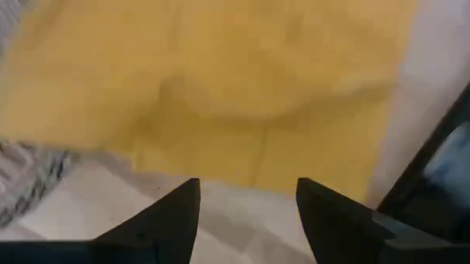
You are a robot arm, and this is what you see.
<question>Looking down the gripper's axis, how far ahead of the tips is the cloth located at (230, 89)? (in centimetres)</question>
<answer>approximately 12.8cm</answer>
<question>Is my end effector aligned on the cloth located at (230, 89) inside 4cm?</question>
<answer>yes</answer>
